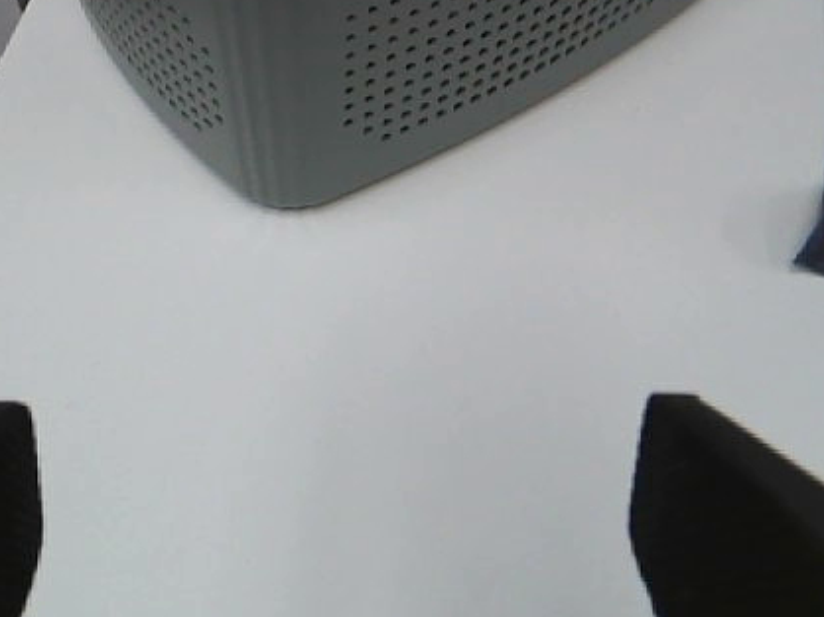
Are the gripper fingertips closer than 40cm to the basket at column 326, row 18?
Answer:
yes
